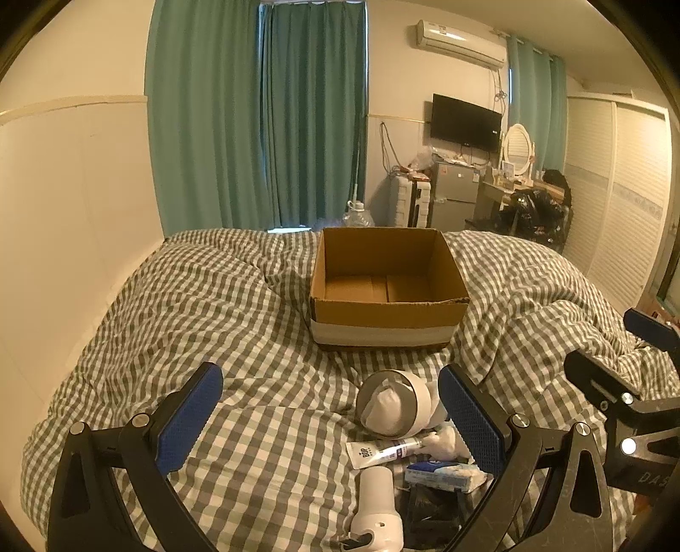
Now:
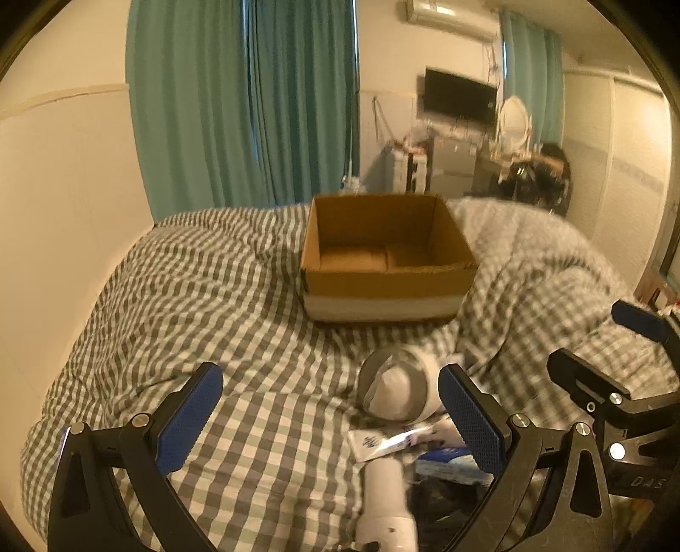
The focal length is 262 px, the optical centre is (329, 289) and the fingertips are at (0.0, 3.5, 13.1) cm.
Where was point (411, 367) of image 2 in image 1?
[404, 389]
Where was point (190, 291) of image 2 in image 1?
[206, 311]
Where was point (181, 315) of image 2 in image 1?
[198, 334]
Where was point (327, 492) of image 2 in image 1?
[327, 492]
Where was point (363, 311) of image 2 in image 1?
[364, 337]
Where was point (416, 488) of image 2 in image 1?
[404, 494]
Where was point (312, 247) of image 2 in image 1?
[319, 276]
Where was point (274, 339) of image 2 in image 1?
[283, 360]
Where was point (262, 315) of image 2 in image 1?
[272, 337]
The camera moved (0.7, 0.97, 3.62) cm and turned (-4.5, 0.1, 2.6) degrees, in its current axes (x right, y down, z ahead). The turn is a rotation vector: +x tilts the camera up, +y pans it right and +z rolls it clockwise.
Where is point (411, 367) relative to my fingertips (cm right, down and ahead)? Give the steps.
In image 1: (404, 389)
Lens distortion: small
With the camera's turn undone = (404, 389) rotated by (4.5, -0.1, -2.6) degrees = (405, 363)
Shift in x = 405 - 411 = -6 px, too small to triangulate
Depth by eye ~ 21.3 cm
Right of the camera ~ 7.1 cm
Down from the camera ~ 6.8 cm
From the fingertips = (right, down, depth) - fingertips = (7.1, 6.8, 21.3) - (0.0, 3.5, 13.1) = (7.1, 3.3, 8.2) cm
Would closing now pinch that exact spot? no
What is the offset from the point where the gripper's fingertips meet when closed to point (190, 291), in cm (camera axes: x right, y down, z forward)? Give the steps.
In image 1: (206, 311)
Lens distortion: too large to triangulate
Depth by eye ~ 31.9 cm
Right of the camera ~ -18.8 cm
Down from the camera ~ 0.3 cm
From the fingertips = (right, down, depth) - fingertips = (-18.8, 0.3, 31.9) - (0.0, 3.5, 13.1) = (-18.8, -3.2, 18.8) cm
Would closing now pinch that exact spot? no
